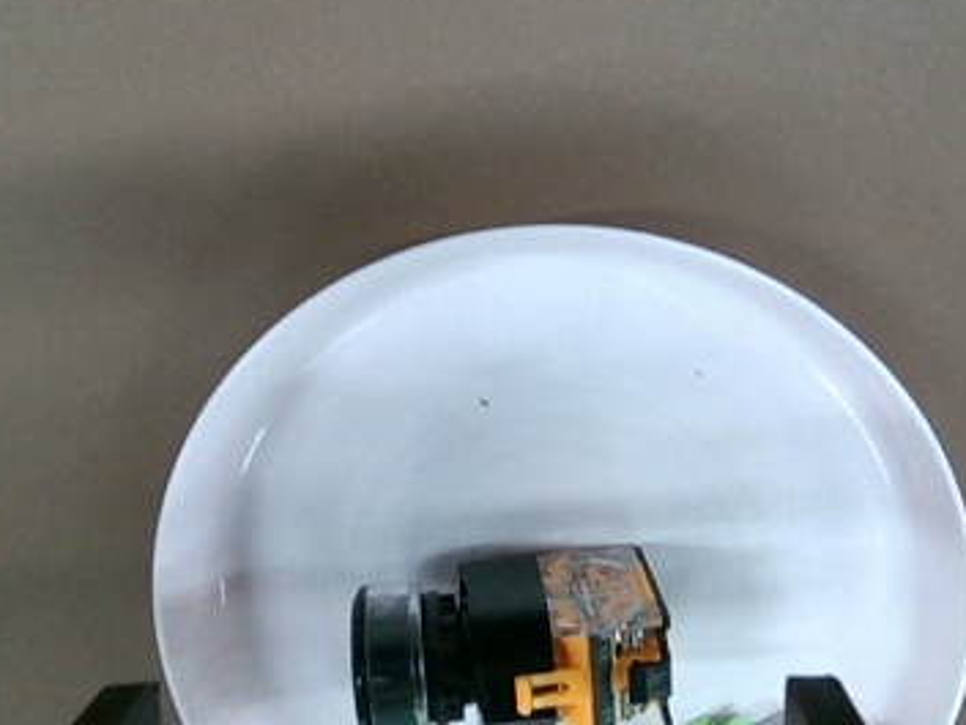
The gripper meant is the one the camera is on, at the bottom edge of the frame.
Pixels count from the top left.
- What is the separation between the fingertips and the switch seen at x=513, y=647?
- 2.3 inches
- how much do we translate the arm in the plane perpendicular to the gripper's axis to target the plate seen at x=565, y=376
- right: 0.7 inches, up: 1.4 inches
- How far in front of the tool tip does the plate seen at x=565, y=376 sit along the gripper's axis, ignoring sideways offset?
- 3.3 inches
